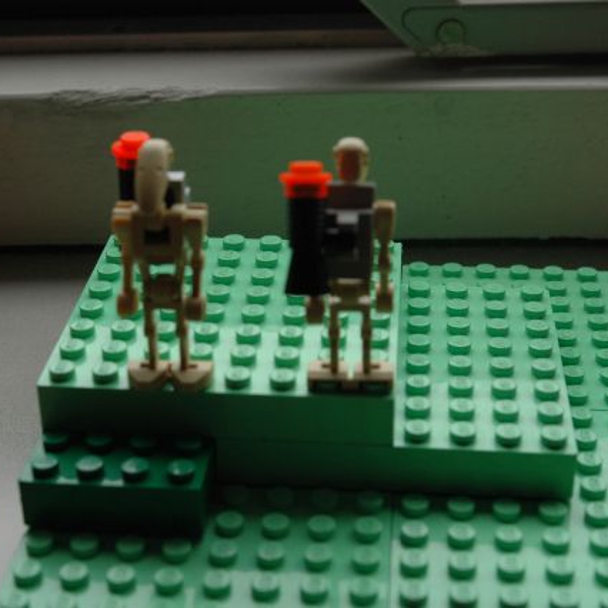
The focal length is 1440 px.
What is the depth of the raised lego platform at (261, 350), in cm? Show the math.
Endpoints: (37, 381), (572, 413)
True span ≈ 10.6 cm
Span in the image = √((572 - 37)² + (413 - 381)²) = 536 px
Depth = focal length × true span / span in the image = 1440 × 10.6 / 536 = 28.5 cm
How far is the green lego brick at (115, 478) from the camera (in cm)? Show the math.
Endpoints: (18, 481), (209, 490)
True span ≈ 3.4 cm
Span in the image = √((209 - 18)² + (490 - 481)²) = 191 px
Depth = focal length × true span / span in the image = 1440 × 3.4 / 191 = 25.6 cm
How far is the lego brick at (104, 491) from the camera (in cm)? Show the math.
Endpoints: (19, 479), (209, 489)
True span ≈ 3.4 cm
Span in the image = √((209 - 19)² + (489 - 479)²) = 190 px
Depth = focal length × true span / span in the image = 1440 × 3.4 / 190 = 25.8 cm
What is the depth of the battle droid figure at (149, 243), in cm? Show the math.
Endpoints: (146, 132), (152, 389)
True span ≈ 4.5 cm
Span in the image = √((152 - 146)² + (389 - 132)²) = 257 px
Depth = focal length × true span / span in the image = 1440 × 4.5 / 257 = 25.2 cm
